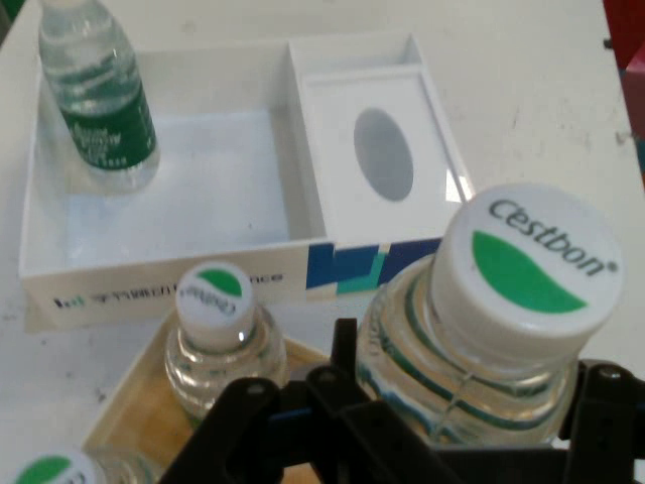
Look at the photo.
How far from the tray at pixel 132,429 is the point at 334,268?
~17.1 cm
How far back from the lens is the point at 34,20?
~60.7 cm
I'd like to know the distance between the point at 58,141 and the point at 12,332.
~15.2 cm
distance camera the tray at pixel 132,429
~40.4 cm
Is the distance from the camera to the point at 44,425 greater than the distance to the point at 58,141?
no
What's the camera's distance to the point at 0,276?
~46.0 cm
